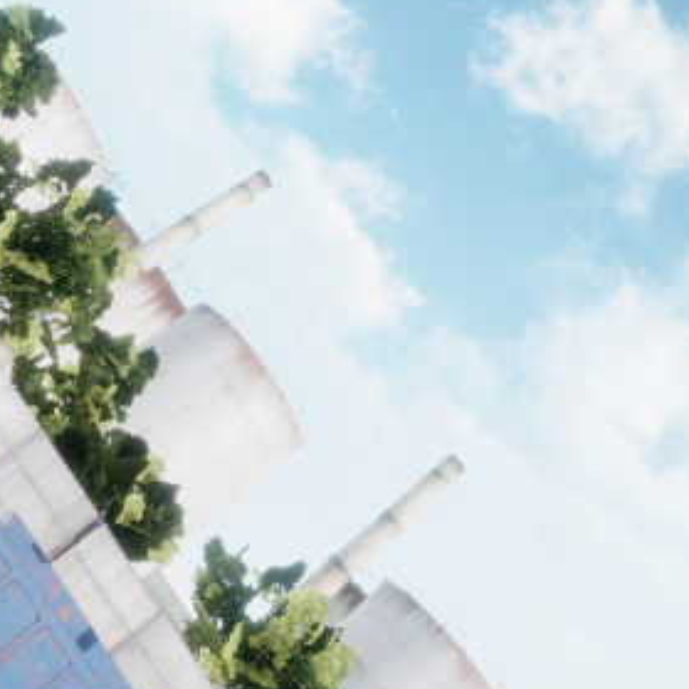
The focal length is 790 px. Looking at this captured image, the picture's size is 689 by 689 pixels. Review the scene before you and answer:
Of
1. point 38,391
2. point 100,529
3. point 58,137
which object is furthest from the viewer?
point 58,137

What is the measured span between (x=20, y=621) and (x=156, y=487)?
1167 cm

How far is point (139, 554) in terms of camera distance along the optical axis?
26.6 metres

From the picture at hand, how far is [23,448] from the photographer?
21.8 metres

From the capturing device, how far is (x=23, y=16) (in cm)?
2532

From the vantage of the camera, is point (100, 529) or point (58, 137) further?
point (58, 137)

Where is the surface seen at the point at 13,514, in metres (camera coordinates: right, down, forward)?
(-7.89, 3.86, 19.09)

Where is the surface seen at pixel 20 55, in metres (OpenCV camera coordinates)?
(-11.27, -10.02, 25.33)

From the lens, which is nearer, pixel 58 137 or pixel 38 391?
pixel 38 391

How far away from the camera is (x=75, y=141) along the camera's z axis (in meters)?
53.5

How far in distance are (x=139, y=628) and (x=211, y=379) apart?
105 ft

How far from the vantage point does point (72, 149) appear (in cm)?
5363

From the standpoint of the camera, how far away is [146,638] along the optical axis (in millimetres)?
22418

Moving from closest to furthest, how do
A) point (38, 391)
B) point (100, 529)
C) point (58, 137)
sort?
1. point (100, 529)
2. point (38, 391)
3. point (58, 137)

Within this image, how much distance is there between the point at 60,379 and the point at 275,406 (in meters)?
26.3

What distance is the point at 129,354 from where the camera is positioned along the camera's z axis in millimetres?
30471

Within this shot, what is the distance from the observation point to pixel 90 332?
25438mm

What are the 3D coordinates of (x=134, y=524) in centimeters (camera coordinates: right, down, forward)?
(-671, 541, 2573)

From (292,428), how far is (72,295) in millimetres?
30600

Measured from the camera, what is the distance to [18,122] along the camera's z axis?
2009 inches

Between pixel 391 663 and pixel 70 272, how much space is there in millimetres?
39519

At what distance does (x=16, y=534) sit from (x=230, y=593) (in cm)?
957

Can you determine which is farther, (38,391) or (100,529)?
(38,391)
